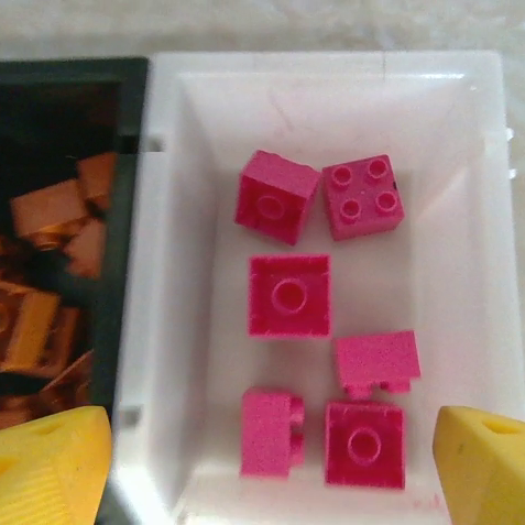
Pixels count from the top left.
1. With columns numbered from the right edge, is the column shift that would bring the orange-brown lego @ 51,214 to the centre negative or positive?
negative
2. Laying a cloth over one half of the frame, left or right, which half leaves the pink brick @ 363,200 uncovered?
left
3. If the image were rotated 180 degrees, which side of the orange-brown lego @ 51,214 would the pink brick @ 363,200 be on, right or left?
left
